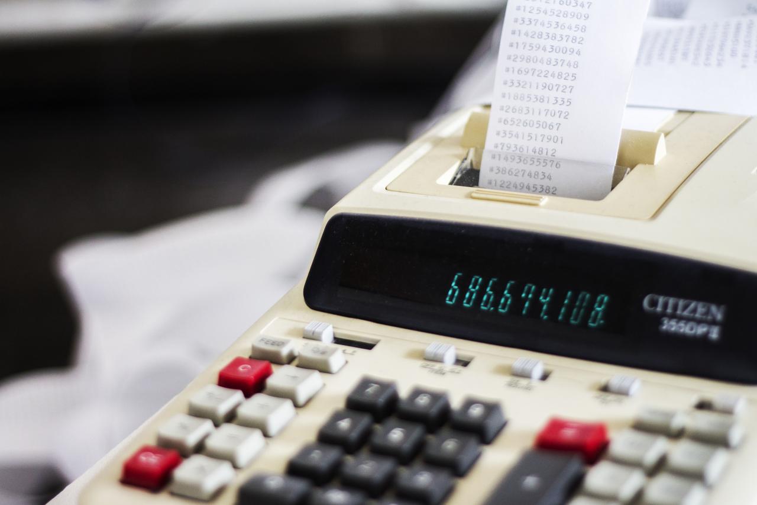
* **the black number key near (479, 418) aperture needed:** 1.8cm.
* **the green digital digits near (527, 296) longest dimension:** 5.9cm.
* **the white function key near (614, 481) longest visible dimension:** 1.9cm.
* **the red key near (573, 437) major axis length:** 2.3cm.
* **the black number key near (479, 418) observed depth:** 43.5cm.
